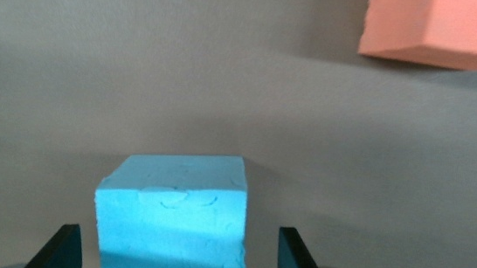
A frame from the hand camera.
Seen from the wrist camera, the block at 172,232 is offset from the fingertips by 2 mm to the left.
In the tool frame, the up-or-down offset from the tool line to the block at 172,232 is 16 mm up.
